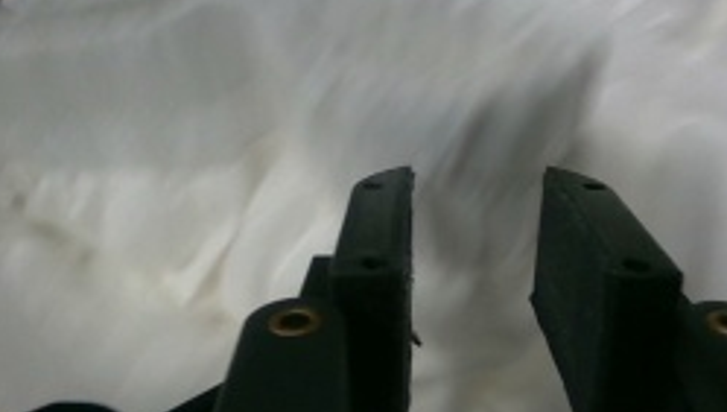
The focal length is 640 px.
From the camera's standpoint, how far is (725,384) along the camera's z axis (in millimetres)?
59

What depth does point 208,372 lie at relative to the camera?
7.99 inches

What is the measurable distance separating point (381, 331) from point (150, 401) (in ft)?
0.477

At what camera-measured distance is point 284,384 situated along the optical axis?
63 mm

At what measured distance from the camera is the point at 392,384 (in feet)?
0.265

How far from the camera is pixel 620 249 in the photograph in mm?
78

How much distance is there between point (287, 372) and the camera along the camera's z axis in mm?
65

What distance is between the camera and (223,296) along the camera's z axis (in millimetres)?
214

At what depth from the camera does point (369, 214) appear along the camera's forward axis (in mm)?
92

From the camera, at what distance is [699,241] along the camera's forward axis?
17.2cm

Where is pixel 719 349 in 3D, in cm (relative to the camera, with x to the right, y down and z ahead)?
(3.7, 1.5, 6.4)

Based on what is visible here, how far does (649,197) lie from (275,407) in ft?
0.513

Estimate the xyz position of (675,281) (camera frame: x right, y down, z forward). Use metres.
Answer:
(0.037, 0.009, 0.072)

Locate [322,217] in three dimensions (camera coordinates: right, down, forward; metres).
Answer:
(-0.013, 0.004, 0.210)
